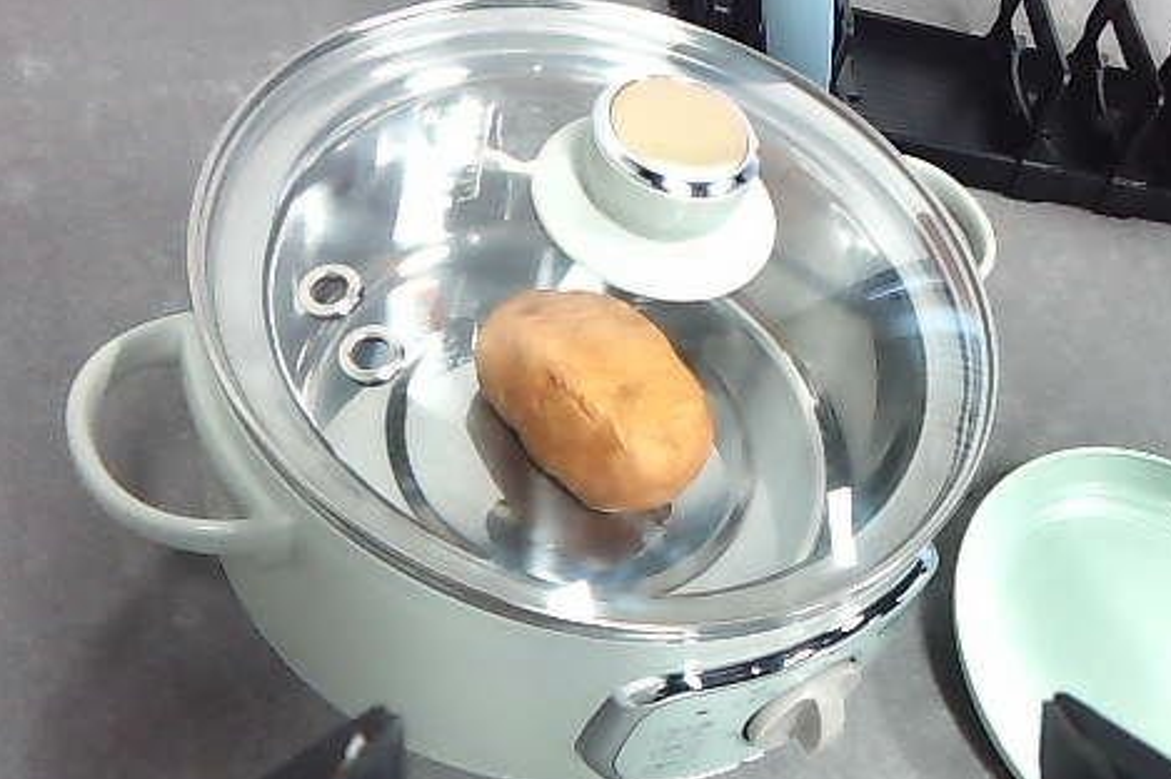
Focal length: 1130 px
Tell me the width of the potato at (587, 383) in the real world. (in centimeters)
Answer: 6.1 centimeters.
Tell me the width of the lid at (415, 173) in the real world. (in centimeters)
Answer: 24.1 centimeters.
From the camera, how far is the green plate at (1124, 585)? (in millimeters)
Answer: 519 millimeters.
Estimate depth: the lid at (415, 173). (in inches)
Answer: 15.5 inches.
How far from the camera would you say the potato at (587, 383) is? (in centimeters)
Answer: 37.0 centimeters.
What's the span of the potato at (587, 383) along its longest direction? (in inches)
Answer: 3.5 inches.
